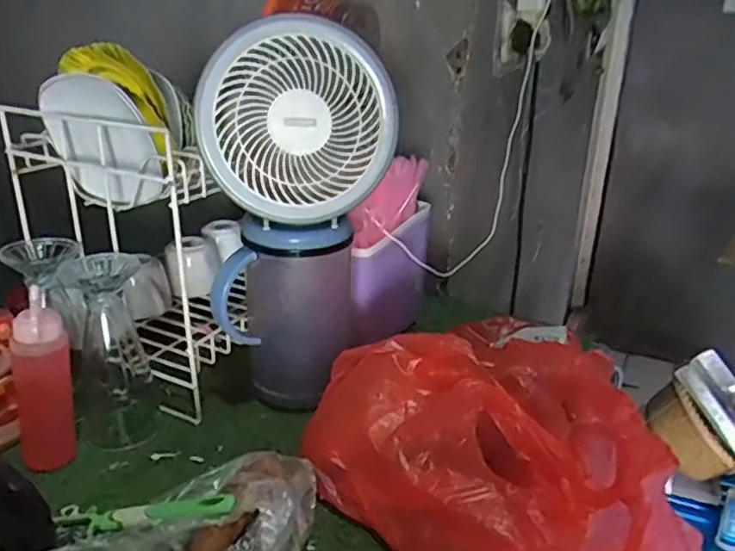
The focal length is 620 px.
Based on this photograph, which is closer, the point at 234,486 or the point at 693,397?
the point at 234,486

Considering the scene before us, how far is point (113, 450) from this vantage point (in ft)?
2.162

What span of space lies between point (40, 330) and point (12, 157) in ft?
0.826

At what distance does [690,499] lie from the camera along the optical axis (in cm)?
140.6

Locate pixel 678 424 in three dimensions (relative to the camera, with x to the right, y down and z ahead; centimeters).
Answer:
(66.6, 31.8, 133.5)

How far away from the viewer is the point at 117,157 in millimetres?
646

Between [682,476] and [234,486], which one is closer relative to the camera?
[234,486]

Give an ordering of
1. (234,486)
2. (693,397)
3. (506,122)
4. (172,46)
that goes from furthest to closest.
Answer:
1. (172,46)
2. (693,397)
3. (506,122)
4. (234,486)

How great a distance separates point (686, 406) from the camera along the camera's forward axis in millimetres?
1329

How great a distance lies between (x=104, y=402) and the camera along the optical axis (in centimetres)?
69.1

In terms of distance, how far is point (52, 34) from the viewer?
158.3cm

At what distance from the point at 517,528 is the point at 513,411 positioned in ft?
0.307

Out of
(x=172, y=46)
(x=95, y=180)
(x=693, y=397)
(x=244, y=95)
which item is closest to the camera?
(x=244, y=95)

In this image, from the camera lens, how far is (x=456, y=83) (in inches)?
37.38

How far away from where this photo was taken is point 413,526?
0.502 metres

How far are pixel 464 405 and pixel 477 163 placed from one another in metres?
0.610

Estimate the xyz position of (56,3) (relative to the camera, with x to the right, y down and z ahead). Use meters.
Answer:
(-0.761, -0.667, 1.523)

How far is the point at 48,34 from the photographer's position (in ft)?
5.198

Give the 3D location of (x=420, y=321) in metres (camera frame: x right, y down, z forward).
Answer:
(0.079, 0.068, 0.923)

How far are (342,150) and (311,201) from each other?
0.190 feet

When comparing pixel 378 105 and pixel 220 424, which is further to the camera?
pixel 220 424

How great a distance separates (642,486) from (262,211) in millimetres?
430

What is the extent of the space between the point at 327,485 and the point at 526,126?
0.884m
